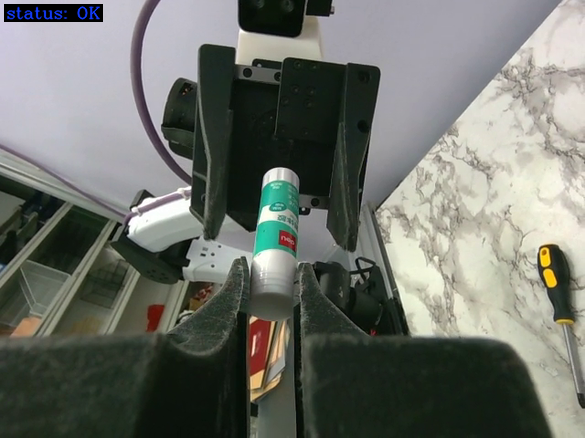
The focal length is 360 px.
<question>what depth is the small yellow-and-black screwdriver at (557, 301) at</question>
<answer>13.9 inches.</answer>
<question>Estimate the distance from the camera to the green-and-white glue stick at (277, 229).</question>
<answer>6.0 inches.</answer>
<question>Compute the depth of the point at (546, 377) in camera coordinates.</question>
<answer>13.7 inches.</answer>
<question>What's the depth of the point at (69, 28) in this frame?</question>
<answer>23.8 inches.</answer>
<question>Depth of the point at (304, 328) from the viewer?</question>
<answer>3.1 inches.</answer>
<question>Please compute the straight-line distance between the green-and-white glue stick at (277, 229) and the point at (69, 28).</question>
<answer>26.7 inches.</answer>
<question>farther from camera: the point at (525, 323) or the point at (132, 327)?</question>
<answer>The point at (132, 327).</answer>
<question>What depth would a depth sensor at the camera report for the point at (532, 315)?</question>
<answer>15.2 inches.</answer>
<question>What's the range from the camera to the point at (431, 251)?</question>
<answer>22.4 inches.</answer>
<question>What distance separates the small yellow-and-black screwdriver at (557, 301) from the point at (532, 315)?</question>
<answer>1.6 inches.</answer>
